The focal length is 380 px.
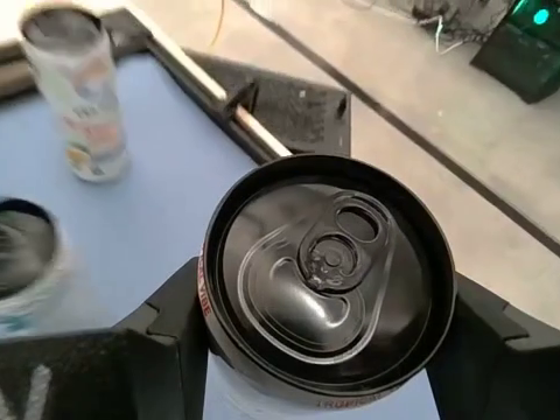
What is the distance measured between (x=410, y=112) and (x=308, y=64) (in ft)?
1.860

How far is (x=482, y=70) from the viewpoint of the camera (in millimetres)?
2210

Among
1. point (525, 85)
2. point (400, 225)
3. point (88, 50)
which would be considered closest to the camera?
point (400, 225)

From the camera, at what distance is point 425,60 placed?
2134mm

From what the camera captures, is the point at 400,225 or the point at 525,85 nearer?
the point at 400,225

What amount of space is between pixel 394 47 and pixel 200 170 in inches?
82.07

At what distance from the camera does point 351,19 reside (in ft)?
7.204

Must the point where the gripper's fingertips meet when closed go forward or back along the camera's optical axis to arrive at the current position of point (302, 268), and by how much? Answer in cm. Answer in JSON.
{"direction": "back", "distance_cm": 2.9}

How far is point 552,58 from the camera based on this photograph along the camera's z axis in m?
1.933

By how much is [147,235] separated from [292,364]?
0.309 meters

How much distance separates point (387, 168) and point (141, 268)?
4.675 feet

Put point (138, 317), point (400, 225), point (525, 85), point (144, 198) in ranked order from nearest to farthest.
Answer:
point (138, 317), point (400, 225), point (144, 198), point (525, 85)

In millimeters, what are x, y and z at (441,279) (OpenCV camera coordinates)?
(35, 15, 81)

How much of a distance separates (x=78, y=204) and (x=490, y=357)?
368 mm

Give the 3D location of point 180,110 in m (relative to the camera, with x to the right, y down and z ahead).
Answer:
(-0.116, -0.116, 0.440)

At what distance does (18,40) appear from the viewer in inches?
16.61

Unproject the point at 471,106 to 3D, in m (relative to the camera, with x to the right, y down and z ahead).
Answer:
(1.021, -0.549, 1.990)

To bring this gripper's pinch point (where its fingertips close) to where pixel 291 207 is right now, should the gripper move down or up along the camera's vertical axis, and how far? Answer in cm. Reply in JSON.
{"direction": "up", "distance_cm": 2.0}

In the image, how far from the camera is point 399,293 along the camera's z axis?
0.081 meters

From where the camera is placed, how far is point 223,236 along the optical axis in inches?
3.27

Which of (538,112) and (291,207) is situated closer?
(291,207)

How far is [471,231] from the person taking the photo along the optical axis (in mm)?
1519

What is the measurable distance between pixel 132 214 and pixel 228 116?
0.156 meters

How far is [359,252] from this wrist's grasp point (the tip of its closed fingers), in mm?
30

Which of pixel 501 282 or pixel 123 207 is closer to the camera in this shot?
pixel 123 207

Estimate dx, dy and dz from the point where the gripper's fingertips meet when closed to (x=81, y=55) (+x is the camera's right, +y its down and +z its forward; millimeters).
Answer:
(-149, -126, 150)

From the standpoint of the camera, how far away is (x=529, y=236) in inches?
62.14
